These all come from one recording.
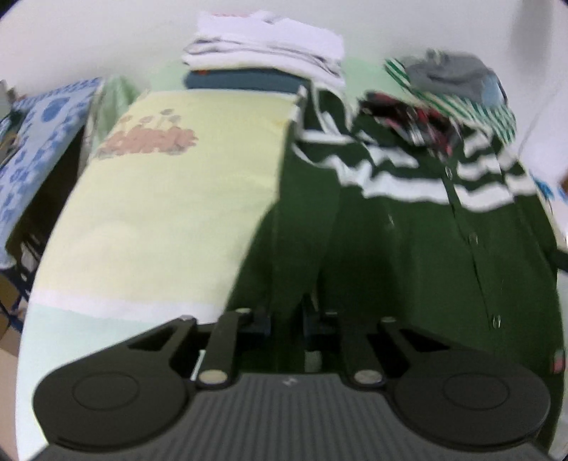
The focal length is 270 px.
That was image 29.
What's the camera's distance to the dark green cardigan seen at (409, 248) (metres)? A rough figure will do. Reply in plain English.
Close to 0.22m.
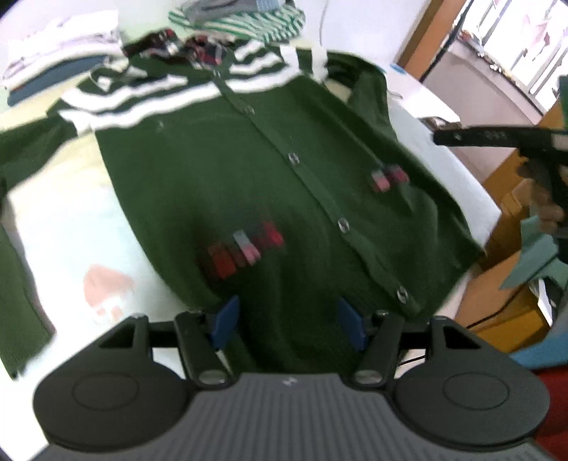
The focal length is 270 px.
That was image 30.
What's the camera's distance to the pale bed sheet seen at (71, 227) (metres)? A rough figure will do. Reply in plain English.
That's 0.17m.
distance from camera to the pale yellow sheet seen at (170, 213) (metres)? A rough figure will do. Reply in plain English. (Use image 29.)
The depth is 0.21m.
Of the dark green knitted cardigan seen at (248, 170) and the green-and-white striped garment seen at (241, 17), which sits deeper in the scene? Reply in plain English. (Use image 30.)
The green-and-white striped garment is further.
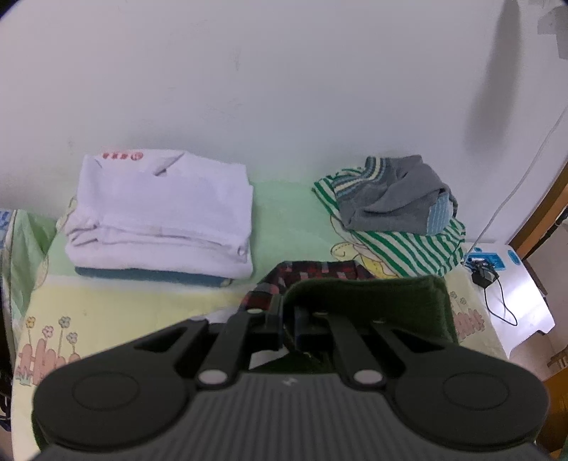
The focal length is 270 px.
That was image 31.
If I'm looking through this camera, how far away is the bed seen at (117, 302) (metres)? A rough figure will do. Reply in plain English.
Somewhere near 0.27m.
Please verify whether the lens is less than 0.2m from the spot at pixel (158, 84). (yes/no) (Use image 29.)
no
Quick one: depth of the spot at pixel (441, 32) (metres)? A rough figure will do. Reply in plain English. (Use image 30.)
Around 0.99m.
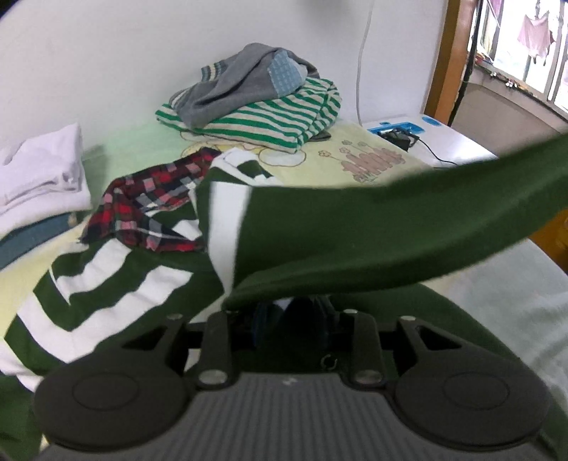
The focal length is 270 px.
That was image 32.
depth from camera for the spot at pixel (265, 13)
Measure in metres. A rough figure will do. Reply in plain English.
The depth is 0.43m.
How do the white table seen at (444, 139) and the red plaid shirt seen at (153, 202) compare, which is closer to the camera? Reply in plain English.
The red plaid shirt is closest.
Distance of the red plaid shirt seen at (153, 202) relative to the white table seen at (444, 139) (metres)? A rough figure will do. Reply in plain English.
roughly 1.01m
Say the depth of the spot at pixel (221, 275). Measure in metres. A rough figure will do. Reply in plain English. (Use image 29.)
Looks like 0.19m.
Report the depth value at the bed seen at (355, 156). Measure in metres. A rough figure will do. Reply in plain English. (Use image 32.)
0.38m, roughly.
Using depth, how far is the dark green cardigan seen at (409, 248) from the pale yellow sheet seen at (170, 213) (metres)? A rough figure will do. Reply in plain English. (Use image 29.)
My estimate is 0.21m.
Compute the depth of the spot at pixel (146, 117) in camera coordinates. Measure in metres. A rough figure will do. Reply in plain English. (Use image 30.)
Looks like 0.25m.
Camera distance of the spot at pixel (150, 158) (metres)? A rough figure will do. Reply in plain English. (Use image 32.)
0.36m, roughly.
